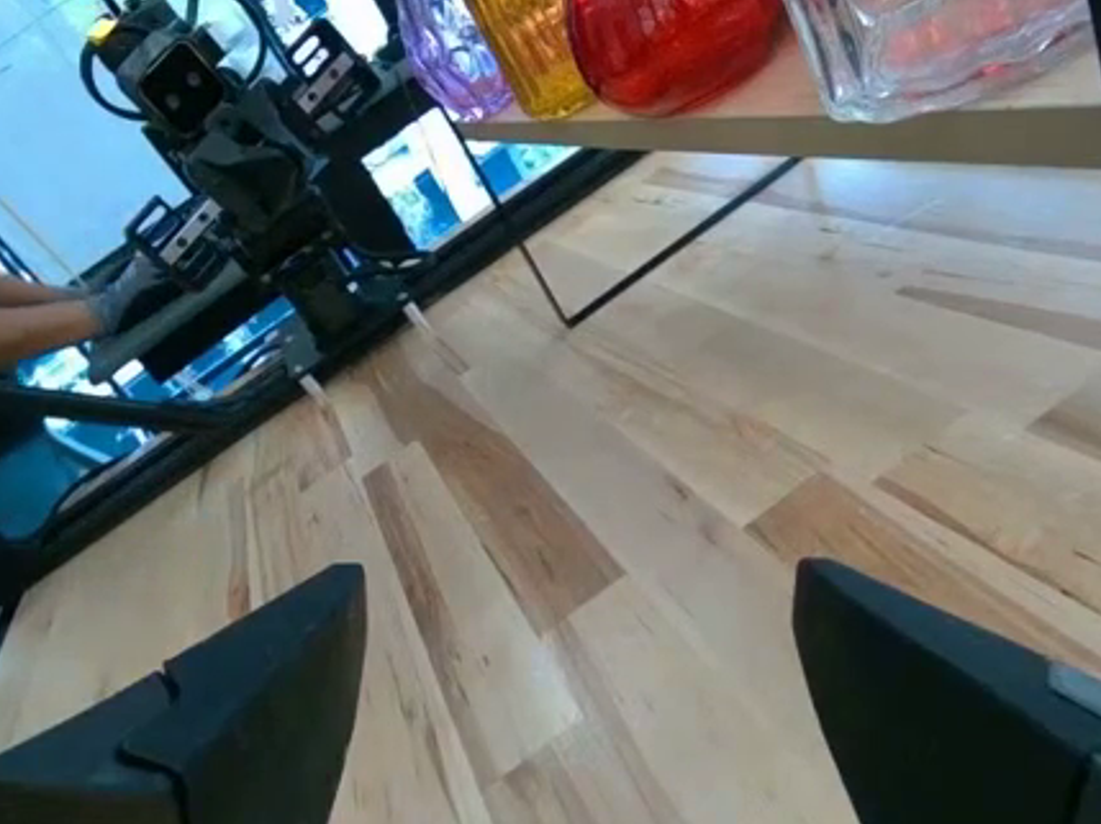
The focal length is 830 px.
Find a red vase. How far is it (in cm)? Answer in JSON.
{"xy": [671, 44], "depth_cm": 23.4}
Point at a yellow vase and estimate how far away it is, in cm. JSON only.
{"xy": [545, 52], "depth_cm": 31.5}
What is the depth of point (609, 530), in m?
0.360
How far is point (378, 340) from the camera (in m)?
0.731
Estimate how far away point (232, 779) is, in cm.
6.6
